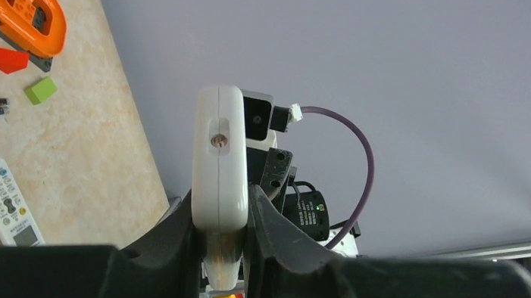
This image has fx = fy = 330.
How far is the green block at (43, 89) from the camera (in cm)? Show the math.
True span: about 4.8 cm
Edges: (28, 99), (54, 83)
Span in pixels = sqrt((54 - 28)^2 + (99 - 83)^2) = 31 px
Distance from the camera = focal length * true span / span in pixels = 330 * 4.8 / 31 = 51.1 cm
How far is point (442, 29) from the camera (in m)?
0.693
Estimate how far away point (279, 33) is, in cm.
75.7
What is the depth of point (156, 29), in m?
0.803
